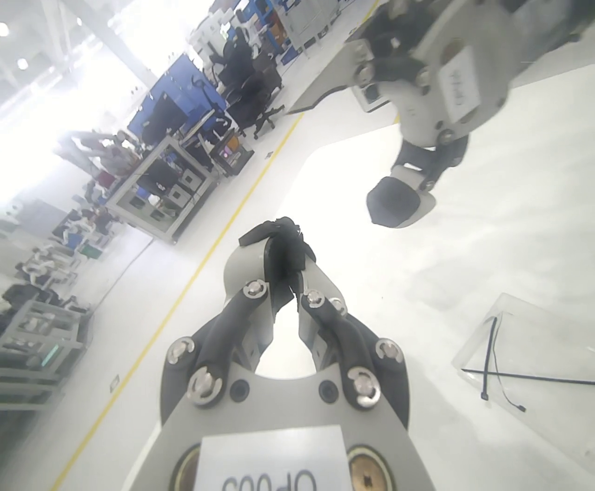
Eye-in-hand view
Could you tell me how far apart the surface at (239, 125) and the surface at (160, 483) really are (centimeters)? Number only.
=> 418.0
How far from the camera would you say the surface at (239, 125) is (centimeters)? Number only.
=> 357.5
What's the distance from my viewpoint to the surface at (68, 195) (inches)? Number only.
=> 175.0
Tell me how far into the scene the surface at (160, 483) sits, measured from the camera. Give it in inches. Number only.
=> 1.8
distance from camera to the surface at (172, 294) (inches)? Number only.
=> 88.1
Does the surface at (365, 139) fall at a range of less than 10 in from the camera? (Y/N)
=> N
